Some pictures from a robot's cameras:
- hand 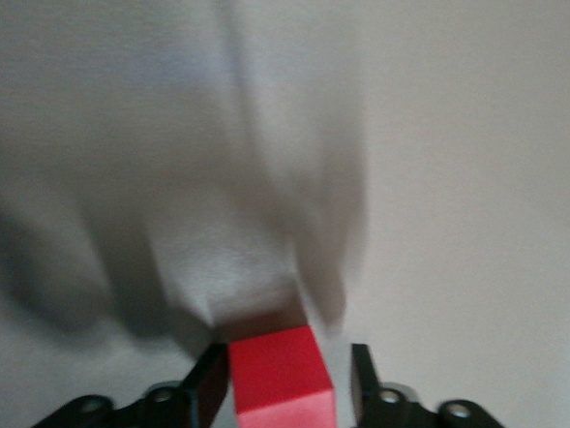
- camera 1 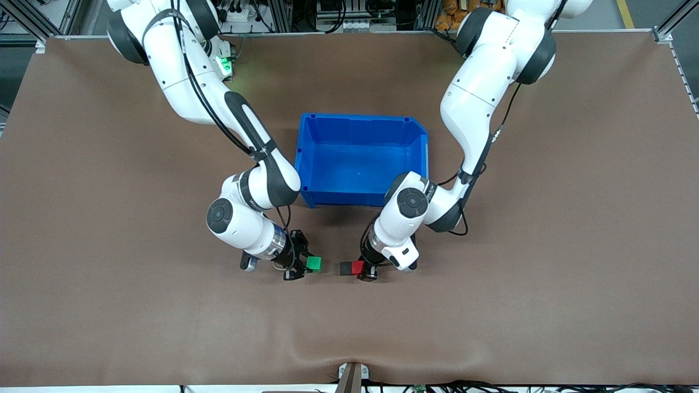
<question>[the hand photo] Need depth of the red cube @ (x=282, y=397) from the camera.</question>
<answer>124 millimetres</answer>
